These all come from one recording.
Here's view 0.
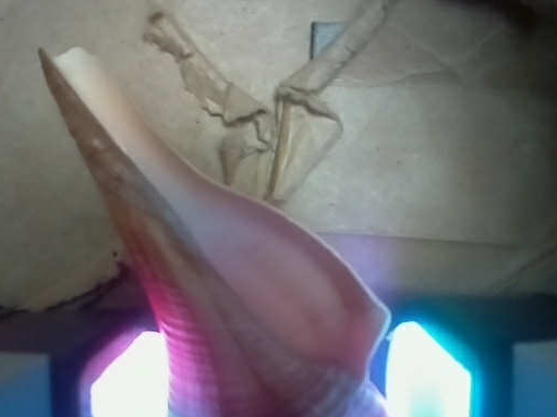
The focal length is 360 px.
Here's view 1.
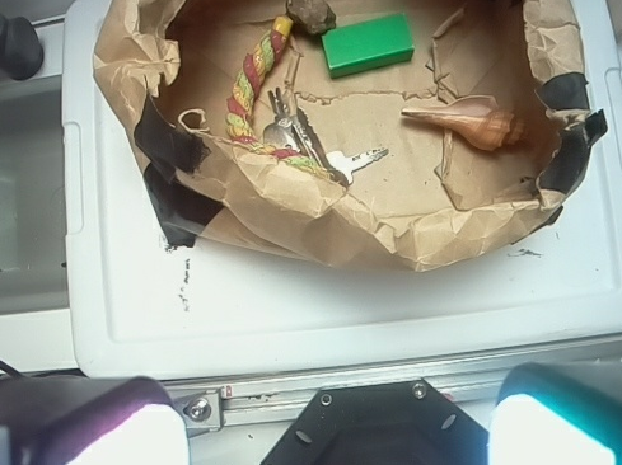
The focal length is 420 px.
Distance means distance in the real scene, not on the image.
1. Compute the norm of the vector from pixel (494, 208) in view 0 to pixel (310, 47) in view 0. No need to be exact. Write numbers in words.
four centimetres
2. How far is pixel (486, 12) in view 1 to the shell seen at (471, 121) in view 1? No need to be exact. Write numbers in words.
nine centimetres
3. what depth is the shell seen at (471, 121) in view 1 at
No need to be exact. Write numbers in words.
twenty-nine centimetres
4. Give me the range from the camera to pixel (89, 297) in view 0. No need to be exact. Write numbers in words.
six centimetres
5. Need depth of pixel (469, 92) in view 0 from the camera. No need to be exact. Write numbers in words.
seven centimetres
